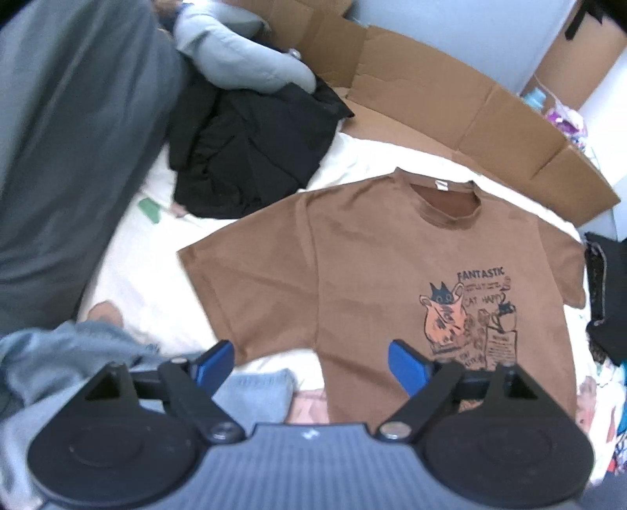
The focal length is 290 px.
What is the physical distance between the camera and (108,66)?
226 mm

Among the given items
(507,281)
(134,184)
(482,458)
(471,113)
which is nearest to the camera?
(482,458)

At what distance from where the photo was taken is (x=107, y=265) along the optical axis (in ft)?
1.18

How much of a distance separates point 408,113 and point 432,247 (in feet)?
1.16

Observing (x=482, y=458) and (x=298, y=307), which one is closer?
(x=482, y=458)

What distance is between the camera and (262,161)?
396 millimetres

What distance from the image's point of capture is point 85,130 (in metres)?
0.24

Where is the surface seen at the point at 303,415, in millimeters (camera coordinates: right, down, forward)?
(-9, 179, 325)

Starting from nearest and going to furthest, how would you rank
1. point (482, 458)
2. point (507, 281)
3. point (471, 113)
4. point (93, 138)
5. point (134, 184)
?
point (482, 458), point (93, 138), point (134, 184), point (507, 281), point (471, 113)

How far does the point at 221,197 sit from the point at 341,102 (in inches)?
13.85

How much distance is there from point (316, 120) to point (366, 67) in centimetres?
26.2

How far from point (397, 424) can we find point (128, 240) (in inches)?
17.40

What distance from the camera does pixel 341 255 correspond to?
407mm

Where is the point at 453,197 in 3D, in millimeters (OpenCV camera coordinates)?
(268, -136, 486)

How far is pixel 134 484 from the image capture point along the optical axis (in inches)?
1.39

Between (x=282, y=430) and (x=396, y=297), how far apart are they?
0.35 metres

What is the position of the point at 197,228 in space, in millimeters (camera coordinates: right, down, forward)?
(-165, -60, 395)

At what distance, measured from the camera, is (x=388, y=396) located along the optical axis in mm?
341

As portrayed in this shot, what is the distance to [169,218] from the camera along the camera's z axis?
1.297 feet

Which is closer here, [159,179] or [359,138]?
[159,179]

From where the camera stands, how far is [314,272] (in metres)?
0.39

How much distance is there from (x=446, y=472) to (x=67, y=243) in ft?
1.36

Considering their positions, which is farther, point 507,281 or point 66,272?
point 507,281
